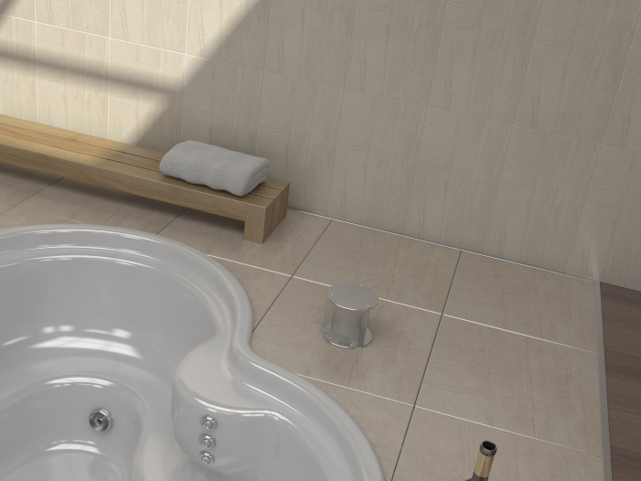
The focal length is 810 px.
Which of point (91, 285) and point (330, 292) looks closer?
point (330, 292)

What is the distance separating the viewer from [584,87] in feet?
8.63

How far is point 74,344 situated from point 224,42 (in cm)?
117

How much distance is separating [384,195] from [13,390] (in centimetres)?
141

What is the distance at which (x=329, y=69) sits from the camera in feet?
9.37

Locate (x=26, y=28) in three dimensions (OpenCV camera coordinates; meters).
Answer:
(-1.11, -0.80, 3.13)

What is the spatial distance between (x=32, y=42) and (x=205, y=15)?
73 cm

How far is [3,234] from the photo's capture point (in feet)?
8.58

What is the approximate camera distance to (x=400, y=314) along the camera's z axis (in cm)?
251

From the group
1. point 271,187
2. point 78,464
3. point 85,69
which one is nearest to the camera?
point 78,464

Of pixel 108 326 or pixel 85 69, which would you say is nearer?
pixel 108 326

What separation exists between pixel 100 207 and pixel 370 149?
0.98 metres

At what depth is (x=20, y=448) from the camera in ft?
8.67

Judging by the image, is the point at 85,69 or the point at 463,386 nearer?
the point at 463,386

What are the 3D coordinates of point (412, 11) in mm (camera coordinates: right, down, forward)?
(309, -765, 2692)

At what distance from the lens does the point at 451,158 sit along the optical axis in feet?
9.38

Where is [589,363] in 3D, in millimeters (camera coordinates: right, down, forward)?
(806, 369, 2392)

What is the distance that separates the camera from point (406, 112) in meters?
2.84

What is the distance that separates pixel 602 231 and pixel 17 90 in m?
2.29

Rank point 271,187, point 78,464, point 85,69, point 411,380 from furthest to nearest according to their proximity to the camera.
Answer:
1. point 85,69
2. point 271,187
3. point 78,464
4. point 411,380

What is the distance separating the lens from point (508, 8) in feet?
8.54

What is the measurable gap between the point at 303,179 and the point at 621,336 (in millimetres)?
1266

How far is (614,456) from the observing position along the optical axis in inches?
79.4
